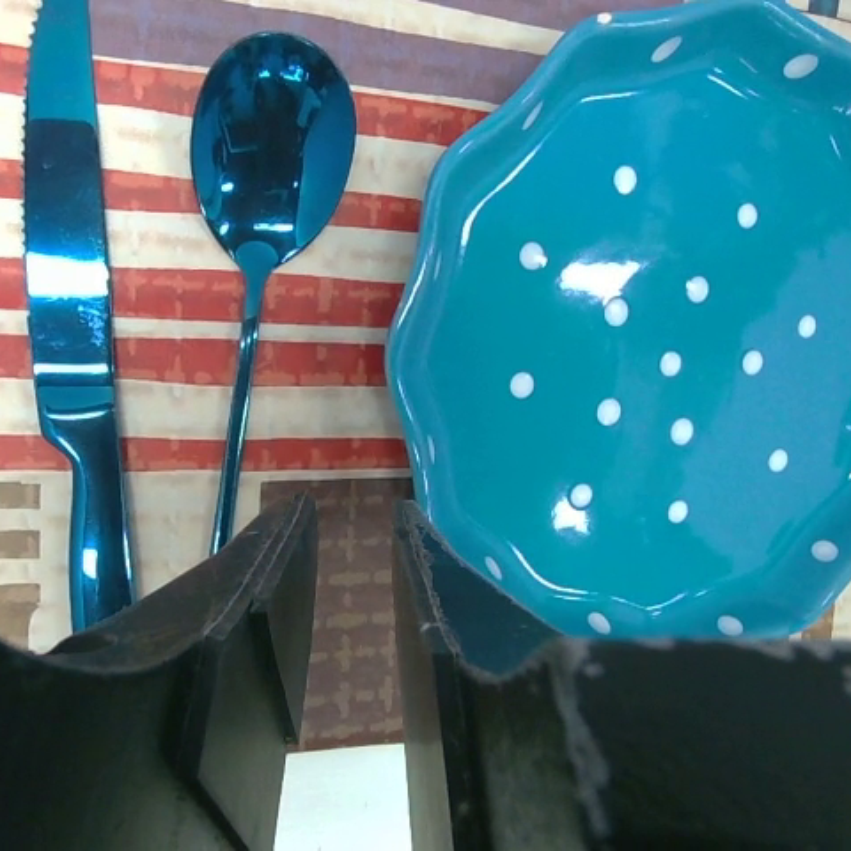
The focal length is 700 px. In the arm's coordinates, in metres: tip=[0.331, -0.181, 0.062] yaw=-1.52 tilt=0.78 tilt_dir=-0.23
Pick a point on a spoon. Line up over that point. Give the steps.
Spoon: pixel (275, 114)
Going straight down, the gripper lands at: (308, 463)
Gap right in the image ≈ -0.012 m
Gap up in the image ≈ 0.087 m
Image right, in the arm's axes = (cos(yaw), sin(yaw)) = (cos(-1.52), sin(-1.52)) = (0.051, -0.999)
Image up, in the arm's axes = (-sin(yaw), cos(yaw)) = (0.999, 0.051)
Move = gap right × image right + gap up × image up = -0.012 × (0.051, -0.999) + 0.087 × (0.999, 0.051) = (0.086, 0.016) m
Goal = tip + move = (0.331, -0.181) + (0.086, 0.016) = (0.417, -0.165) m
Distance to move = √(0.086² + 0.016²) = 0.087 m
Lined up before the move (within 0.02 m)? 0.087 ≥ 0.02, so no
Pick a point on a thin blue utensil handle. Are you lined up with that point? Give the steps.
Thin blue utensil handle: pixel (101, 584)
Going straight down, the gripper lands at: (308, 463)
Gap right in the image ≈ -0.058 m
Gap up in the image ≈ -0.030 m
Image right, in the arm's axes = (cos(yaw), sin(yaw)) = (cos(-1.52), sin(-1.52)) = (0.051, -0.999)
Image up, in the arm's axes = (-sin(yaw), cos(yaw)) = (0.999, 0.051)
Move = gap right × image right + gap up × image up = -0.058 × (0.051, -0.999) + (-0.030) × (0.999, 0.051) = (-0.033, 0.056) m
Goal = tip + move = (0.331, -0.181) + (-0.033, 0.056) = (0.298, -0.125) m
Distance to move = √((-0.033)² + 0.056²) = 0.065 m
Lined up (within 0.02 m)? 0.065 ≥ 0.02, so no
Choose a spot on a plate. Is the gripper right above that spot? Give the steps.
Plate: pixel (660, 337)
Going straight down, the gripper lands at: (308, 463)
Gap right in the image ≈ 0.109 m
Gap up in the image ≈ 0.036 m
Image right, in the arm's axes = (cos(yaw), sin(yaw)) = (cos(-1.52), sin(-1.52)) = (0.051, -0.999)
Image up, in the arm's axes = (-sin(yaw), cos(yaw)) = (0.999, 0.051)
Move = gap right × image right + gap up × image up = 0.109 × (0.051, -0.999) + 0.036 × (0.999, 0.051) = (0.042, -0.107) m
Goal = tip + move = (0.331, -0.181) + (0.042, -0.107) = (0.373, -0.288) m
Distance to move = √(0.042² + (-0.107)²) = 0.115 m
Lined up (within 0.02 m)? 0.115 ≥ 0.02, so no
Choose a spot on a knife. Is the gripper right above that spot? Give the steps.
Knife: pixel (66, 231)
Going straight down, the gripper lands at: (308, 463)
Gap right in the image ≈ -0.061 m
Gap up in the image ≈ 0.061 m
Image right, in the arm's axes = (cos(yaw), sin(yaw)) = (cos(-1.52), sin(-1.52)) = (0.051, -0.999)
Image up, in the arm's axes = (-sin(yaw), cos(yaw)) = (0.999, 0.051)
Move = gap right × image right + gap up × image up = -0.061 × (0.051, -0.999) + 0.061 × (0.999, 0.051) = (0.058, 0.064) m
Goal = tip + move = (0.331, -0.181) + (0.058, 0.064) = (0.389, -0.117) m
Distance to move = √(0.058² + 0.064²) = 0.086 m
Lined up (within 0.02 m)? 0.086 ≥ 0.02, so no
